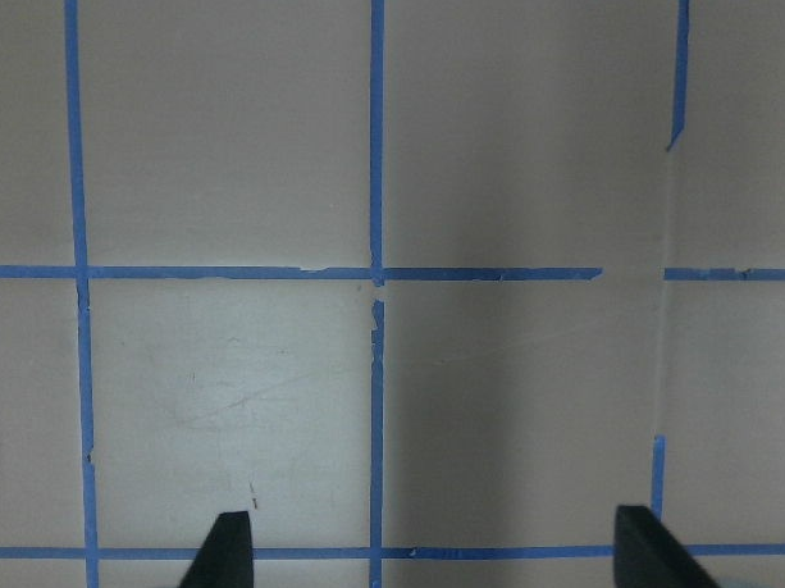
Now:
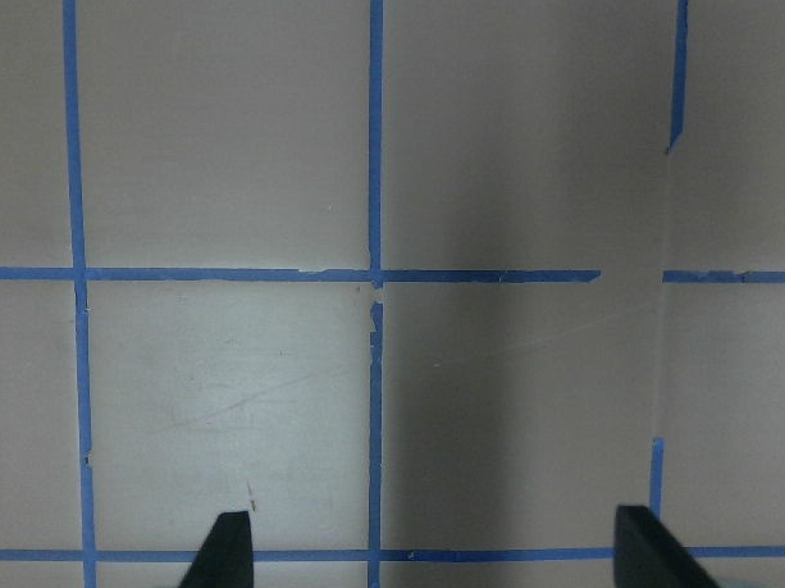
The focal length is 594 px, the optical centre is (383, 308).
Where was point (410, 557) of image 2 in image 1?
[412, 555]
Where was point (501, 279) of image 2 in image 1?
[502, 277]
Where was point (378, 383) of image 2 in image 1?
[379, 381]
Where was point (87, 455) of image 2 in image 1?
[89, 453]
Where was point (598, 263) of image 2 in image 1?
[599, 260]
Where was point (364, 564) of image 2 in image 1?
[366, 561]
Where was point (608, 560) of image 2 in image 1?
[609, 558]
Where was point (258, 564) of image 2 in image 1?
[259, 562]
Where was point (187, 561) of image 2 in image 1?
[189, 559]
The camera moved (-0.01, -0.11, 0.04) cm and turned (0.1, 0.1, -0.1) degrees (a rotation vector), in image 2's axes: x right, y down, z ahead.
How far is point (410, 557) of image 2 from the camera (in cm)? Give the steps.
In image 1: (412, 555)
Lens distortion: small
With the camera's turn undone = (412, 555) rotated by (-0.1, -0.1, 0.1) degrees = (411, 556)
Disparity in x = 411 − 410 = 1 px, too small to triangulate
Depth ≈ 50.6 cm
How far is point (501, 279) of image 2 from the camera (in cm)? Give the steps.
In image 1: (502, 277)
Lens distortion: small
With the camera's turn undone = (502, 277) rotated by (-0.1, -0.1, 0.1) degrees = (501, 278)
Disparity in y = 278 − 279 = -1 px, too small to triangulate
Depth ≈ 48.5 cm
